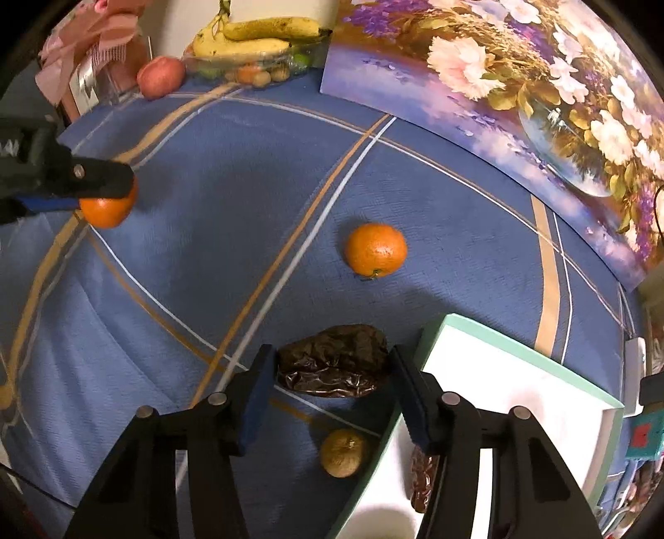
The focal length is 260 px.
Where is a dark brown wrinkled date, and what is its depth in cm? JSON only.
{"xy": [332, 363], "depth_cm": 11.3}
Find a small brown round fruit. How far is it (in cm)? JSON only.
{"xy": [344, 452], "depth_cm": 10.2}
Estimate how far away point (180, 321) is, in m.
0.135
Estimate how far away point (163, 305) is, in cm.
13.7
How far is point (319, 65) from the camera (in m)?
0.282
